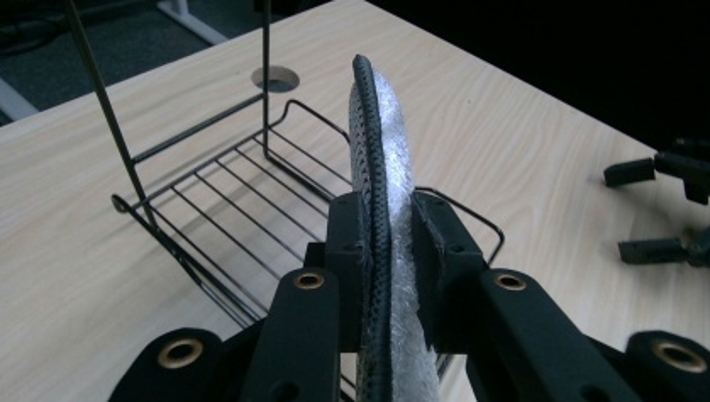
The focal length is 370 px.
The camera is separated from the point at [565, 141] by 41.7 cm.
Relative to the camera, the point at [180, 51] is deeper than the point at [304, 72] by 115.8 cm.
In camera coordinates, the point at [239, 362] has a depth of 6.4 cm.
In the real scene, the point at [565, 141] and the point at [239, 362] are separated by 44.9 cm, point to point.
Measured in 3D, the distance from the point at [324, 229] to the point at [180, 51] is 161.5 cm.
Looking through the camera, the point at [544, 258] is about 30.3 cm away.
